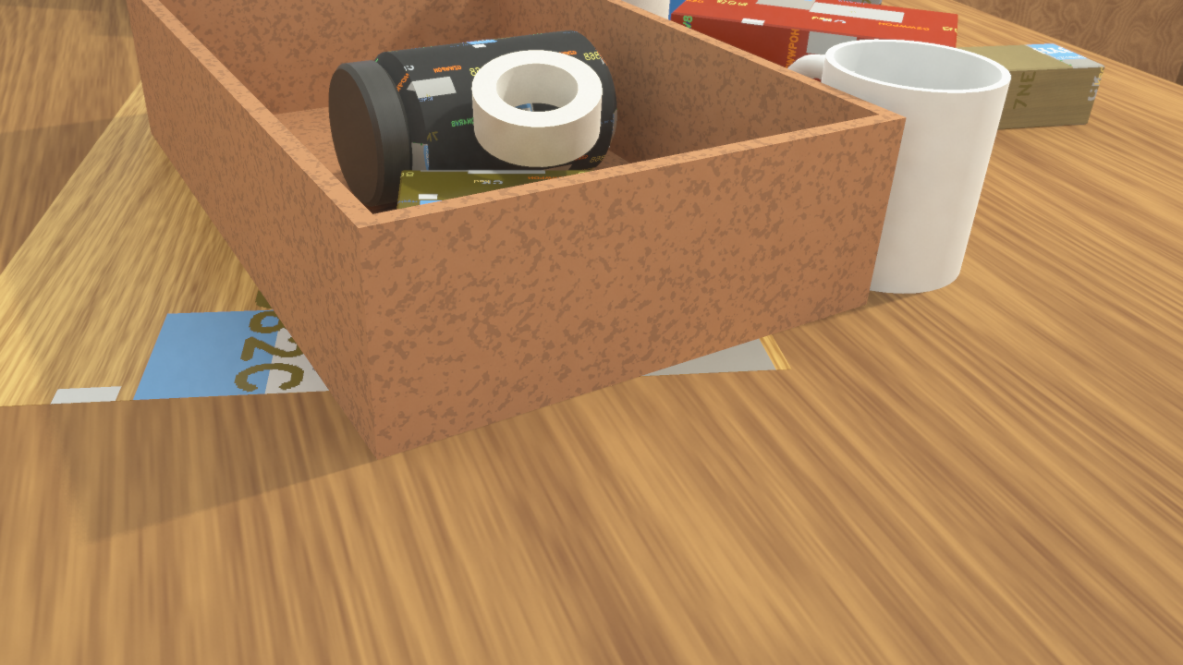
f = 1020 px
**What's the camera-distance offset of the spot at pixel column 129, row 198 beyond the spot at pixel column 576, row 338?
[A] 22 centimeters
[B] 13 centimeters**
B

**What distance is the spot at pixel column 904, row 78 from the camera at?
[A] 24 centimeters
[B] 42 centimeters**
B

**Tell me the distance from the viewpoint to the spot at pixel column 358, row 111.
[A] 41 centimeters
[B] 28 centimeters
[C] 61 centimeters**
A

